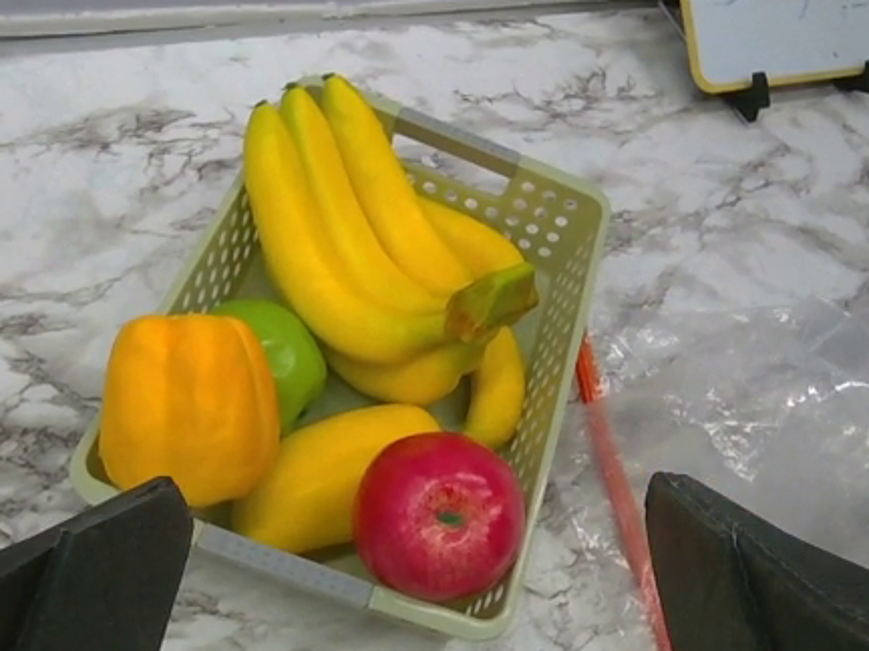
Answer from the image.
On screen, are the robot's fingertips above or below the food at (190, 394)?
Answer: below
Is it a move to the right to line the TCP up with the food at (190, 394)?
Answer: no
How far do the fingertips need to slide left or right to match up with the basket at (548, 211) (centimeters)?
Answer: 7.1 centimeters to the right
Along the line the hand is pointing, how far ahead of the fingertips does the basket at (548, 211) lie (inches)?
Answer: 13.2 inches
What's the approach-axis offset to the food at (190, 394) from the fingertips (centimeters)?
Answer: 12.7 centimeters
